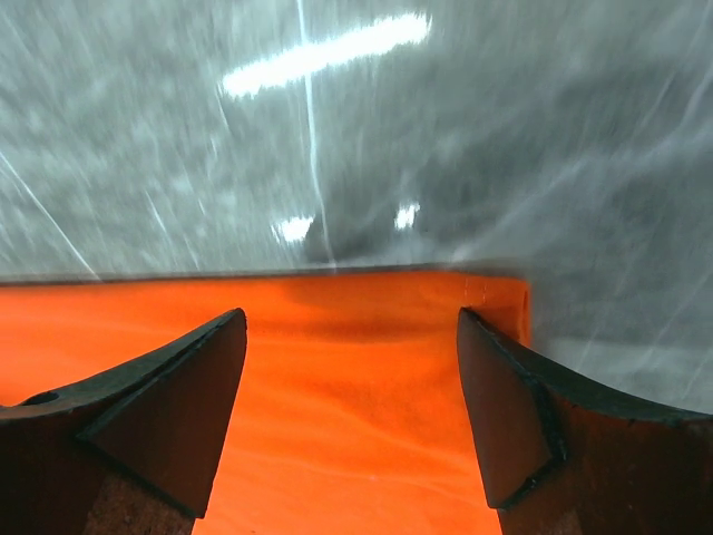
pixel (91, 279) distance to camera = 8 in
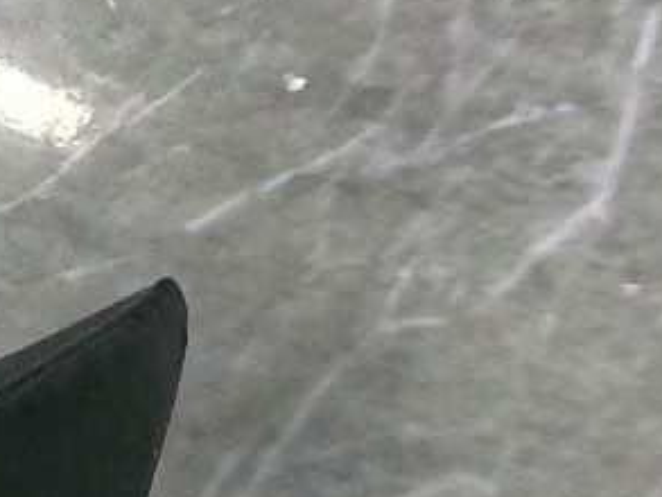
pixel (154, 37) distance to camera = 13 in
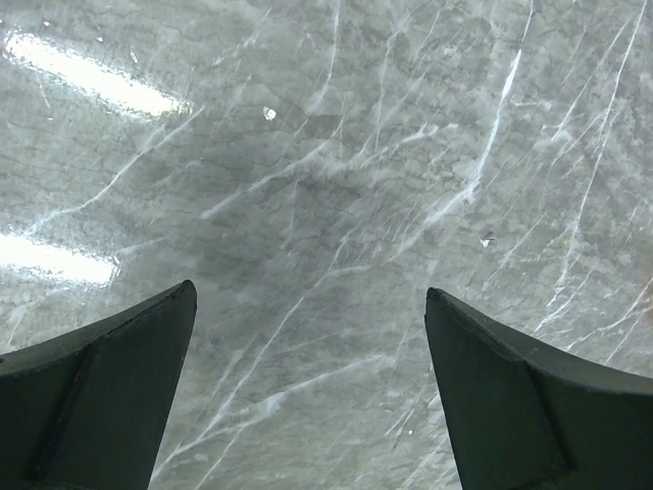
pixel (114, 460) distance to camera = 4 in
